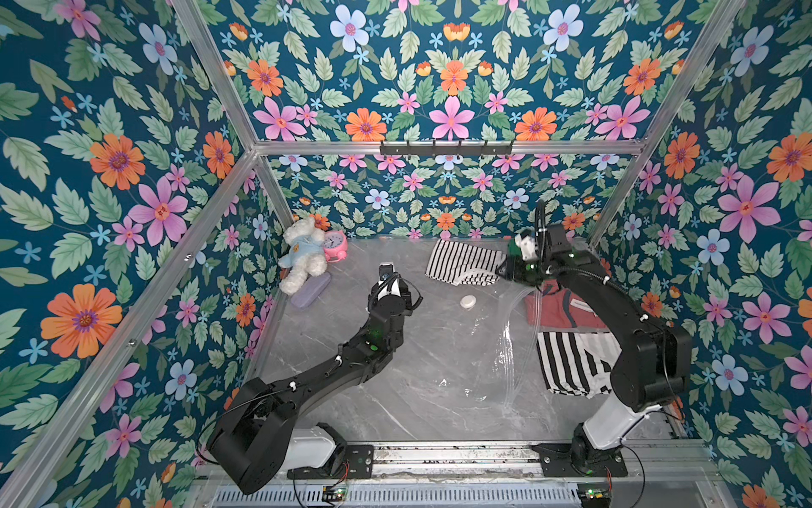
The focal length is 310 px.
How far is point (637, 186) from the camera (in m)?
1.015
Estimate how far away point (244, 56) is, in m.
0.774
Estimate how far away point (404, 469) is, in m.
0.743
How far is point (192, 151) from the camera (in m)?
0.738
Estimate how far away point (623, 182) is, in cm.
103.4
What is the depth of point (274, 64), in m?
0.784
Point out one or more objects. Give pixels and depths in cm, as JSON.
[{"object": "pink alarm clock", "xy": [335, 241], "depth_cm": 118.6}, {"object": "lilac pouch", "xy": [314, 284], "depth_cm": 105.2}, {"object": "white teddy bear", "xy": [305, 254], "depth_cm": 107.8}]
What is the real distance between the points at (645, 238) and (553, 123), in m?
0.463
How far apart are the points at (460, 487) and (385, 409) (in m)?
0.260
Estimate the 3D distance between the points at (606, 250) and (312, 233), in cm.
109.9
